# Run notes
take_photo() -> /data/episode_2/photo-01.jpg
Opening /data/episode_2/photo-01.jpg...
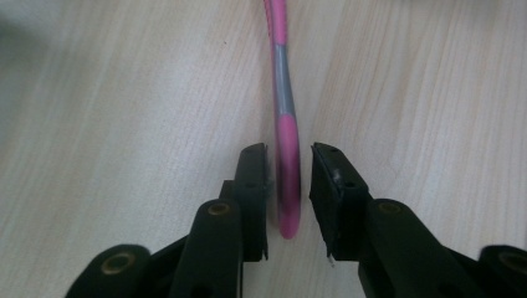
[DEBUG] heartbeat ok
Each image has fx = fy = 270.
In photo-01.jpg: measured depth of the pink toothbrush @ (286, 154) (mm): 94
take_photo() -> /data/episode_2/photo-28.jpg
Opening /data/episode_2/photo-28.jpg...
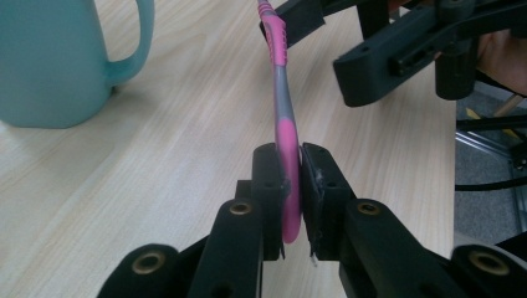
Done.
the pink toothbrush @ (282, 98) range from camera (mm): 102
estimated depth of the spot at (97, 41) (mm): 150
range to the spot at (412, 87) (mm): 259
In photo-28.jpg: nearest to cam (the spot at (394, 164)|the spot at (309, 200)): spot at (309, 200)
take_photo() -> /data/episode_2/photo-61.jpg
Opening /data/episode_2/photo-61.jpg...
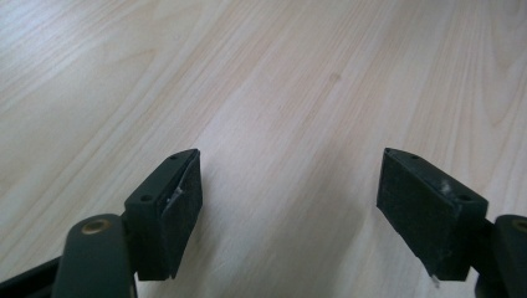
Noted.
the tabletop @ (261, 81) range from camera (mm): 137
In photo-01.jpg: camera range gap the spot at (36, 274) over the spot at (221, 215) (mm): 34
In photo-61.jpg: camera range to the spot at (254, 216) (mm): 110
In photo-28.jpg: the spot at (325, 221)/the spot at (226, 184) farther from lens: spot at (226, 184)
